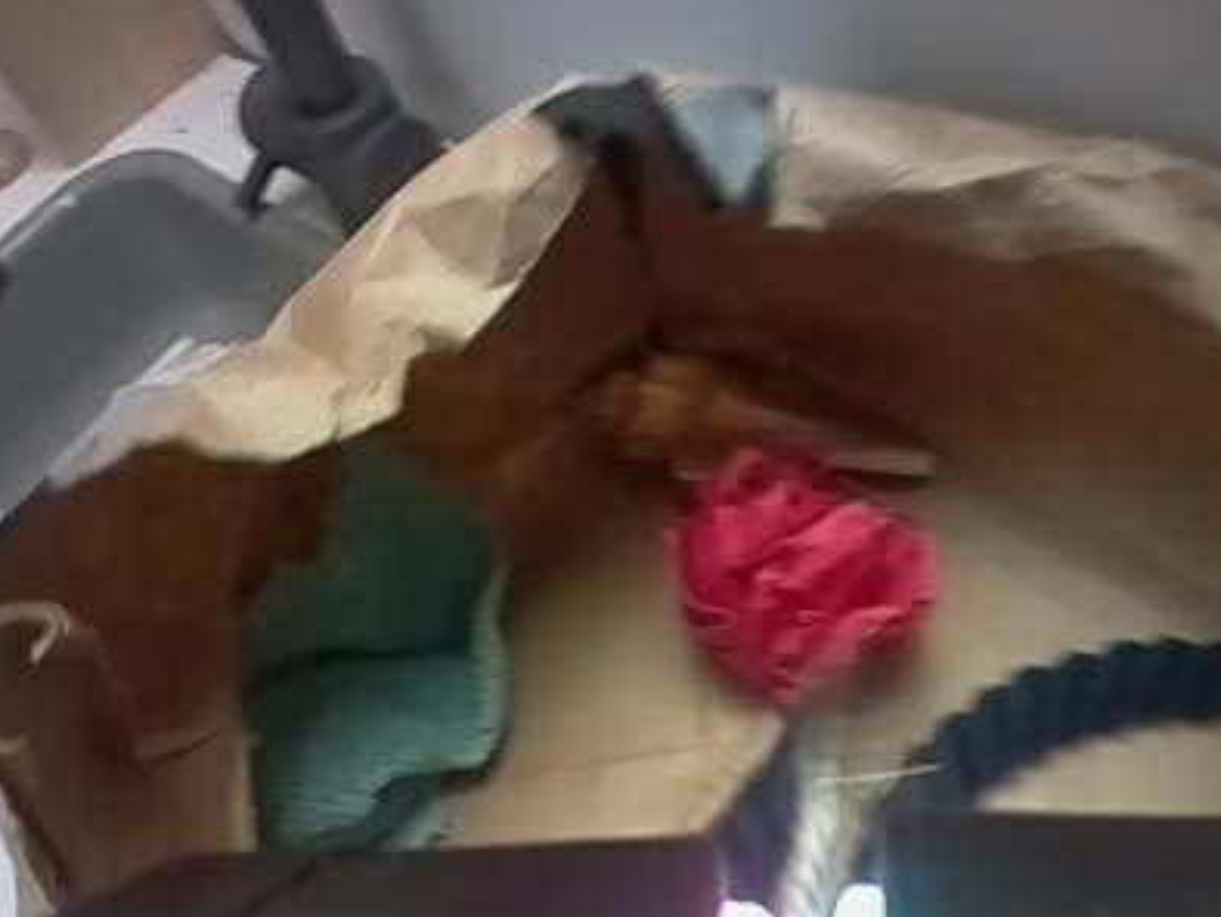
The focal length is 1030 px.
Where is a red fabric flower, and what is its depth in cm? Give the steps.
Pixel: (801, 577)
Edge pixels: (706, 483), (868, 645)
Size in the image = √((868 - 706)² + (645 - 483)²) = 229 px
Actual size ≈ 4.5 cm
Depth = focal length · actual size / size in the image = 1030 · 4.5 / 229 = 20.2 cm
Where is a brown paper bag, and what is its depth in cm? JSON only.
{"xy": [1216, 407], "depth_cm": 20.8}
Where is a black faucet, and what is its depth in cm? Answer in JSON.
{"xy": [326, 119], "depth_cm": 30.6}
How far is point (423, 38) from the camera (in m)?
0.31
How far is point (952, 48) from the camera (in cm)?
19.7
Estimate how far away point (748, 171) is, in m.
0.16
